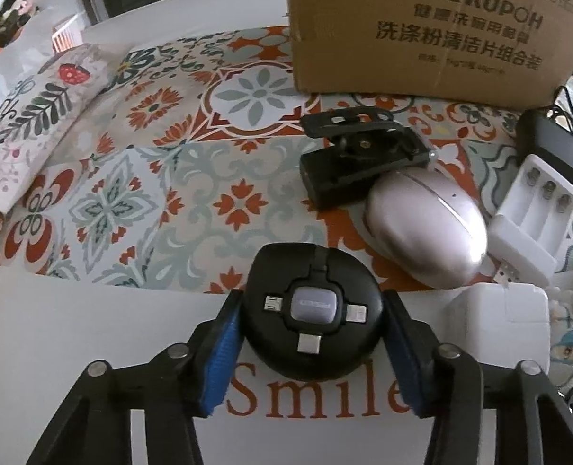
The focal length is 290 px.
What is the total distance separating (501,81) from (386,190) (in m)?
0.15

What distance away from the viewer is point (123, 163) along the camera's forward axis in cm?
18.0

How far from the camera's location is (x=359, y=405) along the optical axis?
0.10 metres

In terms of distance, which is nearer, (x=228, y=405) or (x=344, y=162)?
(x=228, y=405)

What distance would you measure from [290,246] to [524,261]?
11.4 cm

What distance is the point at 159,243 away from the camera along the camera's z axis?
5.83 inches

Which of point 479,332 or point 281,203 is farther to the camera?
point 281,203

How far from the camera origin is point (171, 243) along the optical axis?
0.483 feet

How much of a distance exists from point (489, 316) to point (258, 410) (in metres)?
0.10

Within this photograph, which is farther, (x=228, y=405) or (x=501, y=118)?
(x=501, y=118)

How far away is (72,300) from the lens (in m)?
0.14

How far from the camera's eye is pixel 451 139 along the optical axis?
163 mm

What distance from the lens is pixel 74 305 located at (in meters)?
0.14

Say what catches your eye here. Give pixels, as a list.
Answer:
- cable hub (314, 317)

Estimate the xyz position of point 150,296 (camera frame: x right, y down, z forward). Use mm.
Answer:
(-69, 33, 134)

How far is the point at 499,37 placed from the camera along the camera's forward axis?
0.376 feet

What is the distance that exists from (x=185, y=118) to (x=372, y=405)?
0.21 m

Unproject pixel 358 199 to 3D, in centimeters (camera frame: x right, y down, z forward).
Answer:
(3.7, -1.7, 14.4)
